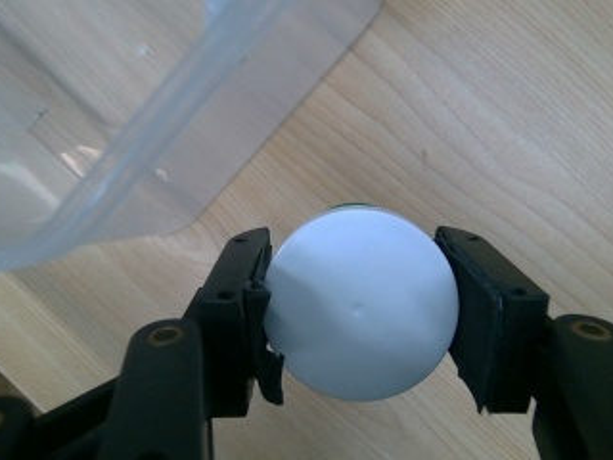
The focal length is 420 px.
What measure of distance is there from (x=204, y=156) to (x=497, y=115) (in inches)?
5.44

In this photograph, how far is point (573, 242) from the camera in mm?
186

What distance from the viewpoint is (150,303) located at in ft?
0.670

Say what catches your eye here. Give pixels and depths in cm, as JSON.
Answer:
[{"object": "box wall", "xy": [58, 144], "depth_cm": 20.8}]

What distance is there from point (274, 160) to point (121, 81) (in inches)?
3.33

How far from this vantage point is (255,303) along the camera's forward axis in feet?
0.251

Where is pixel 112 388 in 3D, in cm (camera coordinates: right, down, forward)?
(-3.0, 2.5, 6.5)

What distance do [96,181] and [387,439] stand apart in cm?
16.8

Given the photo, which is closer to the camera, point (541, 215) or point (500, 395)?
point (500, 395)

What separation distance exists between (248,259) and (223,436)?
0.489ft

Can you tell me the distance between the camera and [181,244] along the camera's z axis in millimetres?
202

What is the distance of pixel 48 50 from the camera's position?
208 millimetres

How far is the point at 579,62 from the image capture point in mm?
185

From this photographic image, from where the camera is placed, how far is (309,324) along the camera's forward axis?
81 mm

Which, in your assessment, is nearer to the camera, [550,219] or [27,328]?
[550,219]

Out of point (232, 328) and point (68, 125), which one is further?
point (68, 125)

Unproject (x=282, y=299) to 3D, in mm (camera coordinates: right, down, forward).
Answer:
(-5, 14, 82)

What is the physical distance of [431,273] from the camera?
0.081 meters
